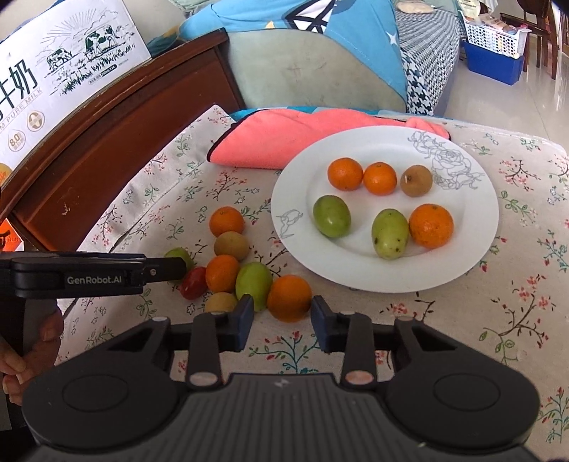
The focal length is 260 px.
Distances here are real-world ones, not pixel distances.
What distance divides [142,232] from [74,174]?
141 mm

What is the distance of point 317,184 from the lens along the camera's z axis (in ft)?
0.820

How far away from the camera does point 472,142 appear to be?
241 mm

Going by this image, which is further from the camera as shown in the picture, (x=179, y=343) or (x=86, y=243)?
(x=86, y=243)

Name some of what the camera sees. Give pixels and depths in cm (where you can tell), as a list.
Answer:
- milk carton box [68,60]
- orange [290,297]: 15.9 cm
- plate [298,191]: 24.6 cm
- red fruit [192,282]: 20.9 cm
- green fruit [178,254]
- yellowish fruit [220,302]: 18.1 cm

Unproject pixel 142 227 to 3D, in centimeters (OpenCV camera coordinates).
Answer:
(-18.6, -1.6, 32.1)

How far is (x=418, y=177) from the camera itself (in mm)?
191

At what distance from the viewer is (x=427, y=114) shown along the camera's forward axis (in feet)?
1.374

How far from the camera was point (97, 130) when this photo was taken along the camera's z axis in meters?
0.287

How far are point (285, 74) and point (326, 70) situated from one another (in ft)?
0.270

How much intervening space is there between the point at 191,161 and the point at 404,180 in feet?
1.017

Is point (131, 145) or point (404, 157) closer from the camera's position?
point (404, 157)

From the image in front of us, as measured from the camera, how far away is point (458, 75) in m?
1.066

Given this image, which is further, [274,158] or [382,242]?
[274,158]

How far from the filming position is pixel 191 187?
34.0 centimetres

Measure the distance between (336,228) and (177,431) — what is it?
6.79 inches

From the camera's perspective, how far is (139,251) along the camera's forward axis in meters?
0.285

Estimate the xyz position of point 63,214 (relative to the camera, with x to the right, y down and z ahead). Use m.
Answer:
(-0.309, -0.035, 0.283)
